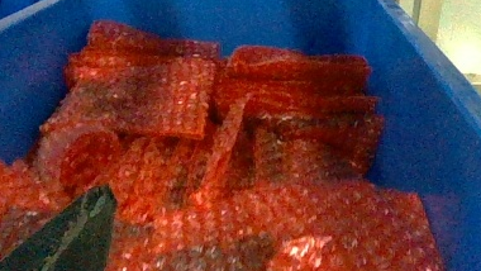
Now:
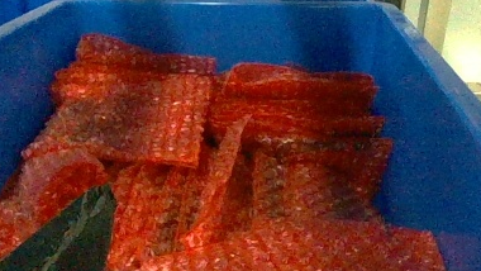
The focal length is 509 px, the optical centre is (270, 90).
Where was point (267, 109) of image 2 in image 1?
[267, 89]
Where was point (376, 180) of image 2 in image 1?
[369, 155]
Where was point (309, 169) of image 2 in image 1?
[306, 143]
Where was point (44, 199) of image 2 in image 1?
[64, 165]
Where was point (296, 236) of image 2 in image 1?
[294, 192]
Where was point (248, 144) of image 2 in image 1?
[250, 121]
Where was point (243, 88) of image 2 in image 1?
[245, 69]
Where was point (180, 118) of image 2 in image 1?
[186, 96]
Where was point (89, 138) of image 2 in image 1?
[102, 114]
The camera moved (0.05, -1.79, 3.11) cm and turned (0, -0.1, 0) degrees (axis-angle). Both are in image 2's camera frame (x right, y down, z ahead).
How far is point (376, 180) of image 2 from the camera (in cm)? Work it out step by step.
In image 1: (369, 155)
Lens distortion: small
With the camera's turn undone = (369, 155) rotated by (0, 0.1, 0) degrees = (370, 155)
Parallax in y = 155 − 180 = -25 px
Pixels from centre = 155 − 90 = 65 px
Depth = (focal length × move down − pixels from centre × move ahead) ÷ parallax = (509 × (-1.79) − 65 × 3.11) ÷ (-25) = (-911.11 − 202.15) ÷ (-25) = -1113.26 ÷ (-25) = 44.5 cm
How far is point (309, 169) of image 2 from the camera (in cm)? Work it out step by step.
In image 1: (306, 143)
Lens distortion: small
With the camera's turn undone = (306, 143) rotated by (0, 0.1, 0) degrees = (307, 143)
Parallax in y = 143 − 169 = -26 px
Pixels from centre = 143 − 90 = 53 px
Depth = (focal length × move down − pixels from centre × move ahead) ÷ parallax = (509 × (-1.79) − 53 × 3.11) ÷ (-26) = (-911.11 − 164.83) ÷ (-26) = -1075.94 ÷ (-26) = 41.4 cm
